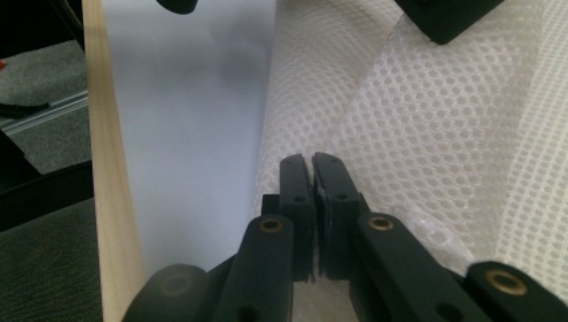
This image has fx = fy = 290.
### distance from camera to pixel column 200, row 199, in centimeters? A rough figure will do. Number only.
14

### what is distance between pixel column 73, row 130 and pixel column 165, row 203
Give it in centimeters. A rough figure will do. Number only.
111

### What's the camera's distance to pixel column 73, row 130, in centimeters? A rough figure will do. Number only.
101

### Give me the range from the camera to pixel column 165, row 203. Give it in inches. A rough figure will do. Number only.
6

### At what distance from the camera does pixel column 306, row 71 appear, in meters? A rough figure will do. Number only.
0.16

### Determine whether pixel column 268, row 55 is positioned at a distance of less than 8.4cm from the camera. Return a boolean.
False

